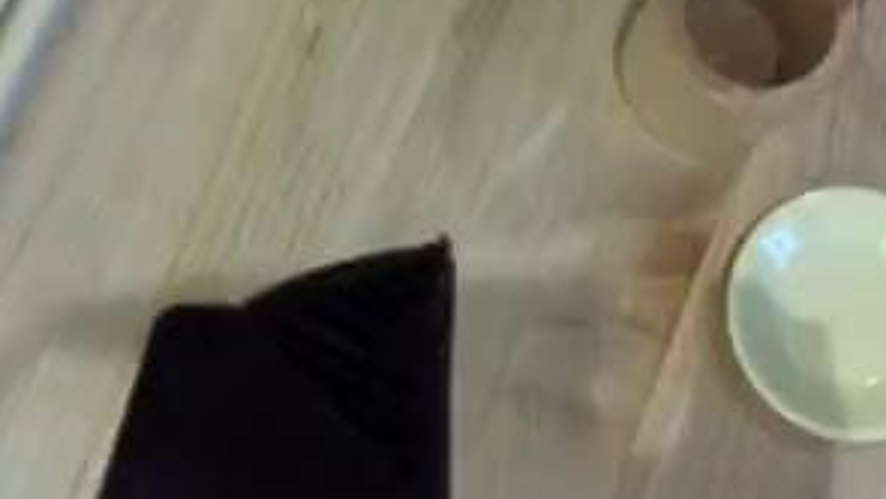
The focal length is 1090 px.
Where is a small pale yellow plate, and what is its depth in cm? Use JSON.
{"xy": [851, 311], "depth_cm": 35.2}
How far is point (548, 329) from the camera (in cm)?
35.0
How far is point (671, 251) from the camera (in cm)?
35.6
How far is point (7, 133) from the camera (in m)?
0.351
